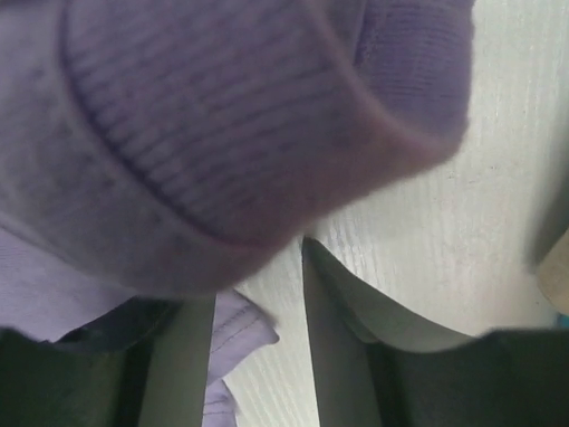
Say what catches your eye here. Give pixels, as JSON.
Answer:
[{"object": "ribbed purple collar", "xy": [204, 114]}]

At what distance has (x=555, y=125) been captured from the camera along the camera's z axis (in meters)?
0.125

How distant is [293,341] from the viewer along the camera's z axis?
0.600 ft

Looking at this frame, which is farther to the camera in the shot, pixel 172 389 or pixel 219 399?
pixel 219 399

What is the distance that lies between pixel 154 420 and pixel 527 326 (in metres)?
0.166

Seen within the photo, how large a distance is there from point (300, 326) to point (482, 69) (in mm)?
115

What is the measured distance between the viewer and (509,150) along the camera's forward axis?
13.0cm

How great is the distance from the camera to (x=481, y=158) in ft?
0.432

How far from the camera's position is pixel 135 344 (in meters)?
0.063

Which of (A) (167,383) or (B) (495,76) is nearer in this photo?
(A) (167,383)

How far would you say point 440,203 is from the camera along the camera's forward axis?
14.2cm

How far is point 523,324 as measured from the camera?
0.174m

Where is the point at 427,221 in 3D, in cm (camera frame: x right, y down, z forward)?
(4.8, 0.3, 14.6)

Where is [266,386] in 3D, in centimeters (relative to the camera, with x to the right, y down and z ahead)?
(-0.9, 8.0, 20.2)

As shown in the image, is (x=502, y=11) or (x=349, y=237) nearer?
(x=502, y=11)

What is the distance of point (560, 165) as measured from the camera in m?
0.133

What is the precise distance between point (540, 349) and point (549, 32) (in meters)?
0.108

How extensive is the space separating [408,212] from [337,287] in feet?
0.187
